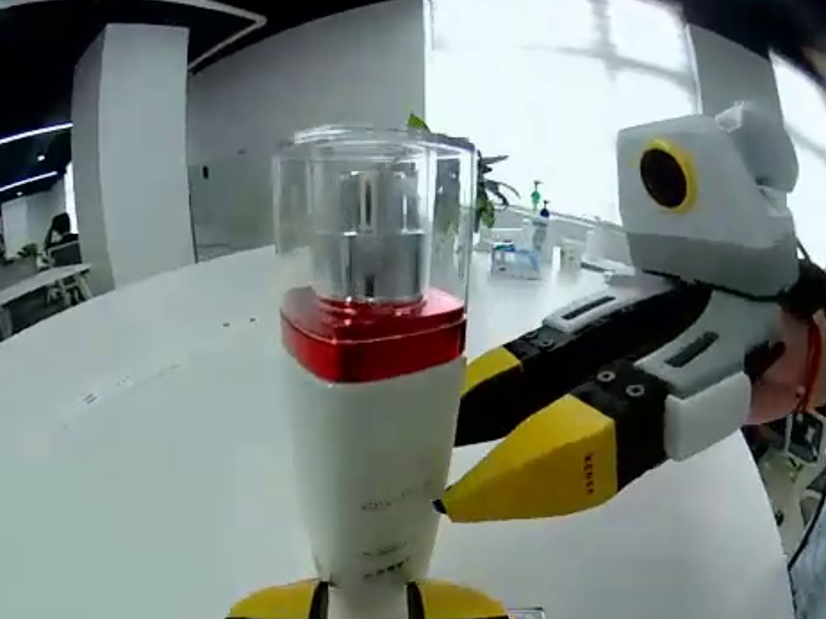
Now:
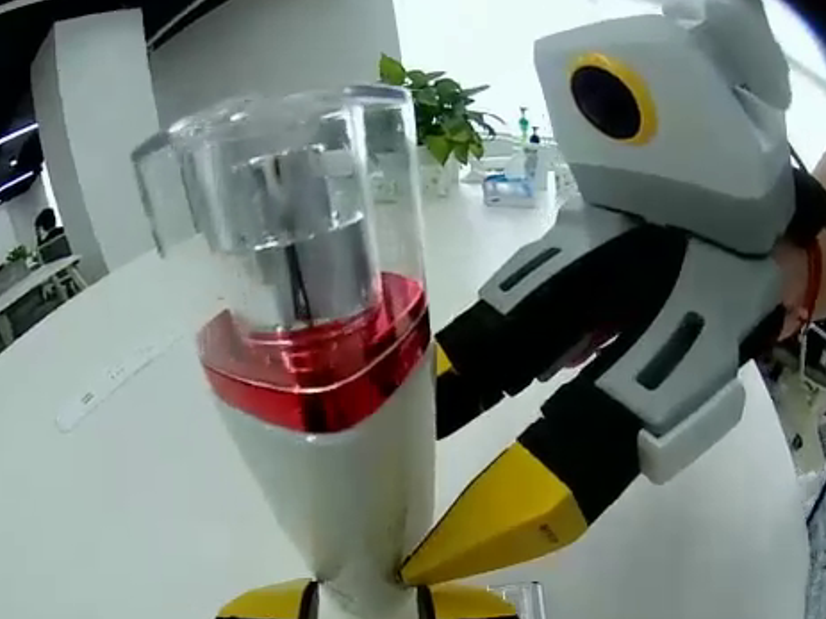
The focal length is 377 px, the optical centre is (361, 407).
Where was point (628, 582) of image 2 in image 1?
[622, 611]
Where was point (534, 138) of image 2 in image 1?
[544, 212]
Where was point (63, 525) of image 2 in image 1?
[52, 512]
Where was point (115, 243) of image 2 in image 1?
[126, 261]
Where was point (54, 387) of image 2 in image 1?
[57, 383]
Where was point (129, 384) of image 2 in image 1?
[136, 391]
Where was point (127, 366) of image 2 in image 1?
[135, 375]
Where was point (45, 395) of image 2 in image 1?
[46, 388]
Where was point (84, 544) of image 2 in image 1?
[74, 535]
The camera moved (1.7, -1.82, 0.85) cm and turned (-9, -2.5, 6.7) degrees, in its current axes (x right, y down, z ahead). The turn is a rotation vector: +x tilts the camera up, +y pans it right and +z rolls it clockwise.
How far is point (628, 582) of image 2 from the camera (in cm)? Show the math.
Same point in image 1: (622, 611)
Lens distortion: too large to triangulate
Depth by eye ~ 12.5 cm
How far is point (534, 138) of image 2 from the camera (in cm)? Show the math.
Same point in image 1: (544, 212)
Lens distortion: too large to triangulate
Depth by eye ~ 78.4 cm
